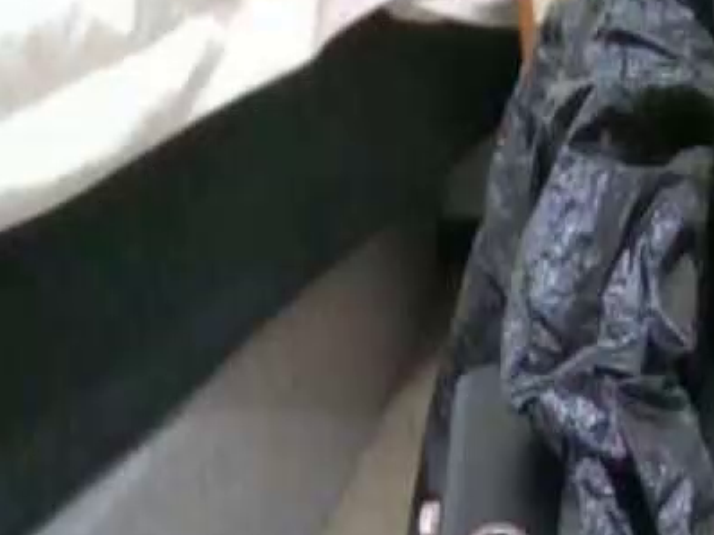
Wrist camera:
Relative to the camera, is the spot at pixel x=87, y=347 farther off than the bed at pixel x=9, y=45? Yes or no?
Yes.
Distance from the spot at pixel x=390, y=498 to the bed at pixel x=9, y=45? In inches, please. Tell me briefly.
Close to 18.3 inches.
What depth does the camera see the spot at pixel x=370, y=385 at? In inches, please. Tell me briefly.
Somewhere near 33.1 inches.
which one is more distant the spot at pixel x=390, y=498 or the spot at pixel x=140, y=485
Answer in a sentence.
The spot at pixel x=390, y=498 is further away.
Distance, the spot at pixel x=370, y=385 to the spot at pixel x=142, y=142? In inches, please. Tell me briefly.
Best guess: 16.4 inches.
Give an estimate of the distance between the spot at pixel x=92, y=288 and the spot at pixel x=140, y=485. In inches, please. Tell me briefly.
3.9 inches
